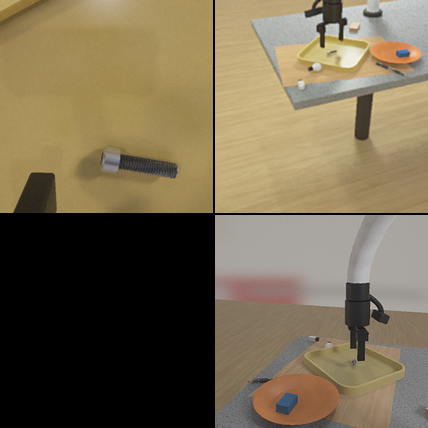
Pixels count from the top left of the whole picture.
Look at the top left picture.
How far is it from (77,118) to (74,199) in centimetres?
4.7

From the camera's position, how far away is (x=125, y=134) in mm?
131

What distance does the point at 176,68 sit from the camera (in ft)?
0.403

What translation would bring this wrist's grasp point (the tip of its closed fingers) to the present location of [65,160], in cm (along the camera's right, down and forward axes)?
(-4.0, -0.5, 3.4)

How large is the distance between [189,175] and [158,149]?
23mm

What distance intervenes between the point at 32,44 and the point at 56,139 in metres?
0.048

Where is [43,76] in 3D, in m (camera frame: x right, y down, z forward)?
(-0.029, -0.014, 0.121)

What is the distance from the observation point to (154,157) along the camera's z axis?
0.136 metres

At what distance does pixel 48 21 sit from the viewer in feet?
0.374

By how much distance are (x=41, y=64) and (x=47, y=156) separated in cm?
4.7

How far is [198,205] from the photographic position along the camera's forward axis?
0.146 m

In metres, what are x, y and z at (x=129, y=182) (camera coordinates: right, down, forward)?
(0.012, 0.041, 0.140)

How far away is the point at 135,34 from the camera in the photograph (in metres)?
0.117

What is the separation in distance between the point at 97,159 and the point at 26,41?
67 mm

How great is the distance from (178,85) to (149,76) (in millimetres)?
15

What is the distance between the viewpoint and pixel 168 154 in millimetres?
136

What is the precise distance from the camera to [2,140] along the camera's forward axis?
0.129 meters

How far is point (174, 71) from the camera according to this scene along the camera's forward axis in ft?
0.404

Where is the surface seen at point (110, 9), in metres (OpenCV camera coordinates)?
(0.002, -0.042, 0.114)
